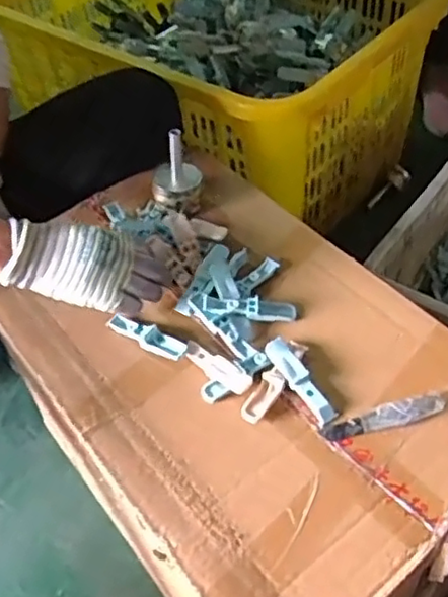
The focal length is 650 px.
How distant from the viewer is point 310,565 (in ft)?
1.79

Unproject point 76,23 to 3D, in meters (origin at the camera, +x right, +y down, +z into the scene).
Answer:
(-0.340, -0.638, 1.514)

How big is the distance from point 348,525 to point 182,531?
141 mm

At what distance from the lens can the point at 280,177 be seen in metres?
1.07

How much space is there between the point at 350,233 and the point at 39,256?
0.80 m

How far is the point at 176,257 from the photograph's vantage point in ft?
2.54

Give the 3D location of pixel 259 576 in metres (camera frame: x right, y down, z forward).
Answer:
(0.030, 0.224, 0.543)

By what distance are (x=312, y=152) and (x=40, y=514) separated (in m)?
0.67

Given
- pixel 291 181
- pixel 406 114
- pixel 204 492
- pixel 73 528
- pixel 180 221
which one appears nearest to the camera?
pixel 204 492

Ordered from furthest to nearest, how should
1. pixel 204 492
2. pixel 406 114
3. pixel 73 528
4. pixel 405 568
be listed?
pixel 406 114
pixel 73 528
pixel 204 492
pixel 405 568

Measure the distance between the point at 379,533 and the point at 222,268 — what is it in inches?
12.93

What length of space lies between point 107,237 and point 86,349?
0.12 meters

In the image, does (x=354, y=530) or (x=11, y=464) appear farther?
(x=11, y=464)

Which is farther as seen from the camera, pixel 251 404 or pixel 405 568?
pixel 251 404

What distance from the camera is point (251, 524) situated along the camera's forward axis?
57.5 centimetres

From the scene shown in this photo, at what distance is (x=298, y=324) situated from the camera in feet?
2.34

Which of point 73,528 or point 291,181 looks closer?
point 73,528

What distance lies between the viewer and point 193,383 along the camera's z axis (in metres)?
0.68

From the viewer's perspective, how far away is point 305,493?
1.929ft

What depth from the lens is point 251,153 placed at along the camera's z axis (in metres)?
0.99

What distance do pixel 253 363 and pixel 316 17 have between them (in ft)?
3.16

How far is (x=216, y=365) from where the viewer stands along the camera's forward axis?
0.68m

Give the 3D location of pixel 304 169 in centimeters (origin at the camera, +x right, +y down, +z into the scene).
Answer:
(13.4, -21.3, 106.5)
